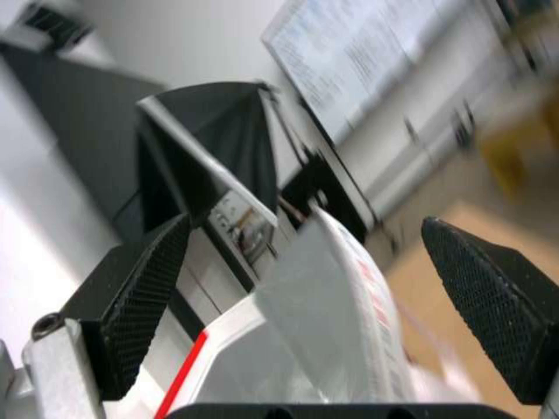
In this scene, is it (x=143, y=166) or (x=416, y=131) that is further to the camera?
(x=416, y=131)

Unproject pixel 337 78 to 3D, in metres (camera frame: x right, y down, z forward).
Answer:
(0.456, -0.795, 2.239)

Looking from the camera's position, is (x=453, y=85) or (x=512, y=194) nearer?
(x=512, y=194)

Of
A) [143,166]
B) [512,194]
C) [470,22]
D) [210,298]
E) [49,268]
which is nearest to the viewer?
[49,268]

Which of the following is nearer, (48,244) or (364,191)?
(48,244)

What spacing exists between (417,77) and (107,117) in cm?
252.7

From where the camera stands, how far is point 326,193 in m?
2.63

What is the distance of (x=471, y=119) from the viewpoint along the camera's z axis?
99.49 inches

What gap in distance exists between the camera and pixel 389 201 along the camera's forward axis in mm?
2737

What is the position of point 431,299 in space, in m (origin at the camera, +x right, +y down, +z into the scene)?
(0.298, 0.130, 0.551)

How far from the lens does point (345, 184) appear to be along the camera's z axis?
2721mm

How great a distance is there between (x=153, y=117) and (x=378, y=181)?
2.17m

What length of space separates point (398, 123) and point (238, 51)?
5.038 feet

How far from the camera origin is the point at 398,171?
2.67m

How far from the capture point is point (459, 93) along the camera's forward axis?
2.50 metres

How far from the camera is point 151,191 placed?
89.7 centimetres

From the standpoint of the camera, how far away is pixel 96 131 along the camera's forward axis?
0.81 meters

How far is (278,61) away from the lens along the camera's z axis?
2287 millimetres

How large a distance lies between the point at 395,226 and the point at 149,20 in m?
2.54

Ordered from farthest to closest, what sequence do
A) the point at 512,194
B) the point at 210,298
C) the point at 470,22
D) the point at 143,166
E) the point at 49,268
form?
1. the point at 470,22
2. the point at 512,194
3. the point at 210,298
4. the point at 143,166
5. the point at 49,268

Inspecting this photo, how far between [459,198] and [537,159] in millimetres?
456

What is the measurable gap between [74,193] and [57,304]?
0.27 meters

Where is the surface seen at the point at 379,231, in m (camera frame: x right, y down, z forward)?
(0.925, 0.142, 2.609)
